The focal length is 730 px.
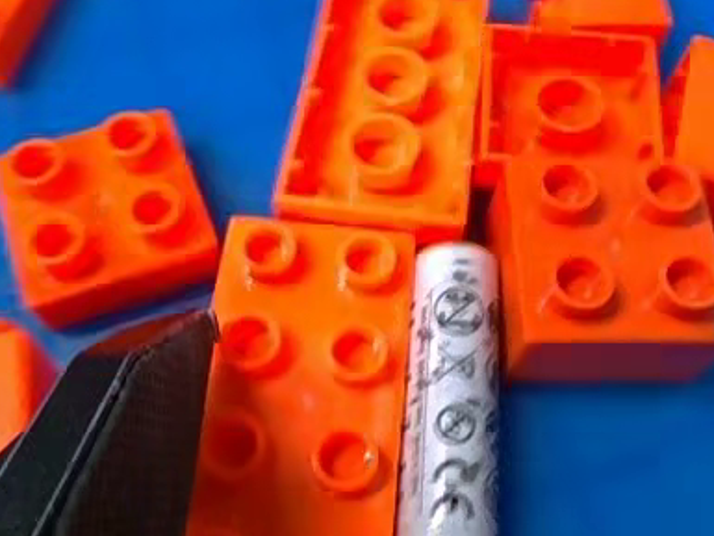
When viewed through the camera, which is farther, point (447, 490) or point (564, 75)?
point (564, 75)

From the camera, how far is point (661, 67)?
15.3 centimetres

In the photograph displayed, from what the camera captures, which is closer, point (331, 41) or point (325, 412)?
point (325, 412)

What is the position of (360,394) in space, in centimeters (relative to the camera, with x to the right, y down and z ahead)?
(0.1, 1.8, 10.2)

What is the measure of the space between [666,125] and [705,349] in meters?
0.044

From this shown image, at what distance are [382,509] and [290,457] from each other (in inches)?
0.55

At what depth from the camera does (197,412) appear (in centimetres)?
8.8

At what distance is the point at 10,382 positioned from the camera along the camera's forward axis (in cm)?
8.3

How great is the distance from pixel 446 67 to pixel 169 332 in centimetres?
7.5

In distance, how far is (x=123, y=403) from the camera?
2.77 inches

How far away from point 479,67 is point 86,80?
7.6 centimetres

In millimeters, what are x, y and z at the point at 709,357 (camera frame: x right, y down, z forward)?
(51, 13, 106)

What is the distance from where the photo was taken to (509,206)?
0.111 metres

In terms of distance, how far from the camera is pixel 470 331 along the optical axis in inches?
4.13

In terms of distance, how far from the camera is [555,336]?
0.332 feet

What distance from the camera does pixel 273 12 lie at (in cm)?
15.6

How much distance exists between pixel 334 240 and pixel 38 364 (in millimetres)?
46

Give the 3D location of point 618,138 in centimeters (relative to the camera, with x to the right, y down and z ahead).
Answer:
(4.4, -2.2, 12.4)

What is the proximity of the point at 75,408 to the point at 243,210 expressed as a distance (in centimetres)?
6.6

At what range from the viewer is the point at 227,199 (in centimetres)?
13.1
